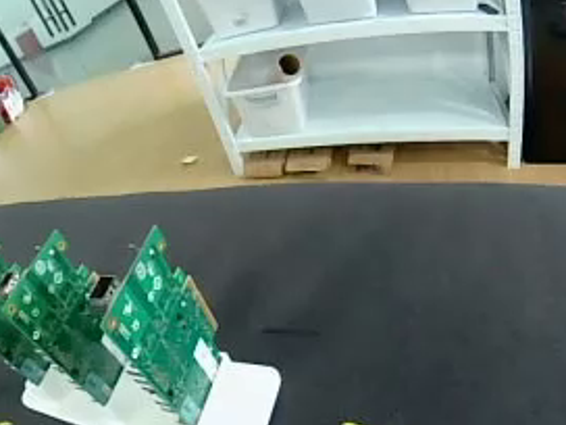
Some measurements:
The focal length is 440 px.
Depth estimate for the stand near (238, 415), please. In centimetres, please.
27.3 cm

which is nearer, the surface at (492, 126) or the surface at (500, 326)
the surface at (500, 326)

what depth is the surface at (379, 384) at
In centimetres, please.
27.5 cm

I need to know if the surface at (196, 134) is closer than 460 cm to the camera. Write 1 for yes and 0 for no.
1

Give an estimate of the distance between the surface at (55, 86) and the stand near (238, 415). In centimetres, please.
418.8 cm

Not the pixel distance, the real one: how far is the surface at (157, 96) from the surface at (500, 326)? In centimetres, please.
276.3 cm

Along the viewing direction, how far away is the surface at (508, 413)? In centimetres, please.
23.4 cm

